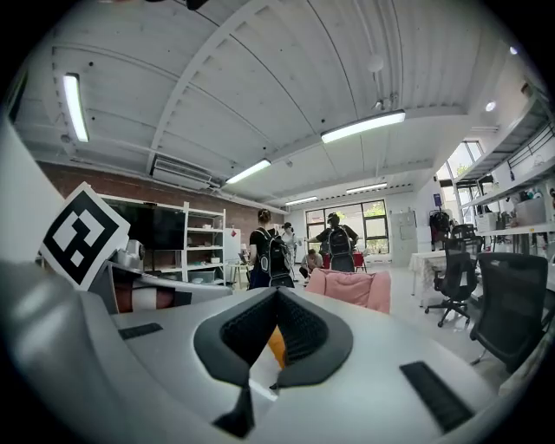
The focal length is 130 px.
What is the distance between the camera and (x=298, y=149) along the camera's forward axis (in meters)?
2.058

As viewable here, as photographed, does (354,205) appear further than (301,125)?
Yes

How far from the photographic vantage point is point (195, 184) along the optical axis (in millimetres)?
2809

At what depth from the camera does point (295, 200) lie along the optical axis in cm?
455.6

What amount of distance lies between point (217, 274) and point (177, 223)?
5.555 ft

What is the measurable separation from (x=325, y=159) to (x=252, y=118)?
1.782 m

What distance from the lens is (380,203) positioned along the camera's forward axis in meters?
4.244

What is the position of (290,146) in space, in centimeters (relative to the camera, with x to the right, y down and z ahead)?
(20.2, -139.9, 217.6)

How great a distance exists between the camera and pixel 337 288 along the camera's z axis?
0.908m

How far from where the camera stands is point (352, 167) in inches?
113.66

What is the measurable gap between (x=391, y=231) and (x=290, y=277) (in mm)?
4348

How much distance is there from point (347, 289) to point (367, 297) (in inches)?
6.19

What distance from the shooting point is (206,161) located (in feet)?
8.203

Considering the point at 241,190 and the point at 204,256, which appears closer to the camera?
the point at 204,256

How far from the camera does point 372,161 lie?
2550 mm

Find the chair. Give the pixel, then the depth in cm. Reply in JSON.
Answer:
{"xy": [351, 288], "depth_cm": 84.6}

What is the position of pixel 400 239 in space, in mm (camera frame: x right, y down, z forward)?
(4055, 559, 3447)

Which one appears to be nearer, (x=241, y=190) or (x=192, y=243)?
(x=192, y=243)
